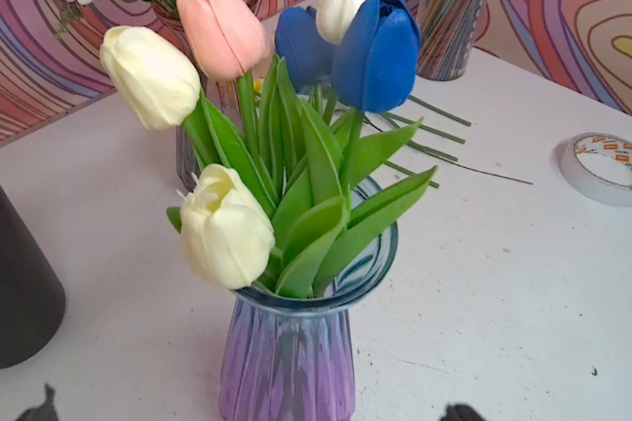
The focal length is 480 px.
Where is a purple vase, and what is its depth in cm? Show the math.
Pixel: (287, 399)
Opposite edges: (231, 322), (352, 353)
Apparent size = √((352 − 231)² + (353 − 322)²) = 125 px
Real size ≈ 7.6 cm
Distance from the camera = focal length × real size ÷ apparent size = 480 × 7.6 ÷ 125 = 29.2 cm
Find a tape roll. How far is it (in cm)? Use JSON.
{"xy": [610, 146], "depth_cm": 56.5}
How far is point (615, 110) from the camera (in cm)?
63.5
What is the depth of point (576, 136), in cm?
56.8
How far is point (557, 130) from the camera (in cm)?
61.2
